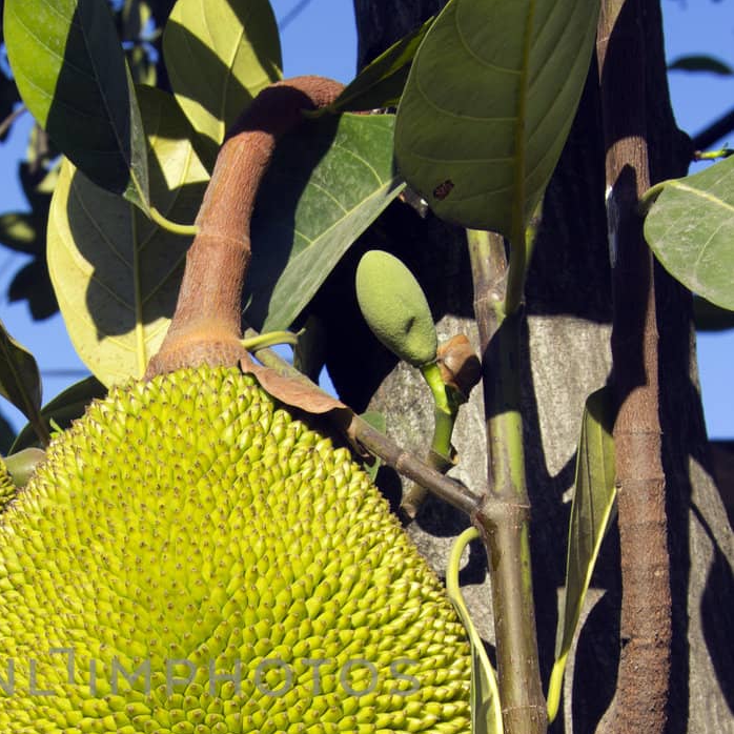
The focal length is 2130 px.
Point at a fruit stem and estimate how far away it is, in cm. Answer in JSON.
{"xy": [233, 228], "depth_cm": 104.9}
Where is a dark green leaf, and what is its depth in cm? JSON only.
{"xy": [504, 77], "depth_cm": 85.7}
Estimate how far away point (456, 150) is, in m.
0.884
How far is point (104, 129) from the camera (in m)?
1.047
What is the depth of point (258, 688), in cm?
88.5
